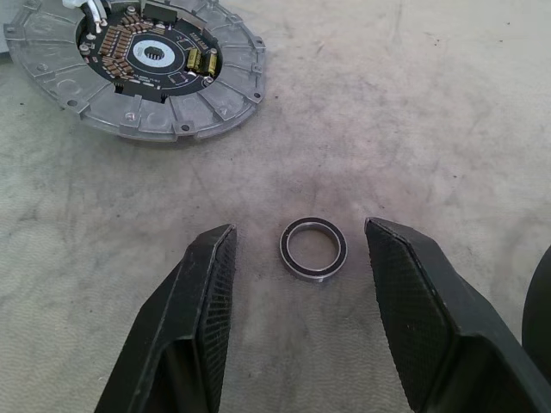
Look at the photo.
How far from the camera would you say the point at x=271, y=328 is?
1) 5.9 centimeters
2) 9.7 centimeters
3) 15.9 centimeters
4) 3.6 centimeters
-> 2)
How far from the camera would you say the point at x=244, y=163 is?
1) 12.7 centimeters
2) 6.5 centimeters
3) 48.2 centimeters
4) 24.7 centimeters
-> 1)
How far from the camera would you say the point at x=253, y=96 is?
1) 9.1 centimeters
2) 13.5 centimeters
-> 2)
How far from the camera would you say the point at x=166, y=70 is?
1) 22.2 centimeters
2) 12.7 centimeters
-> 2)
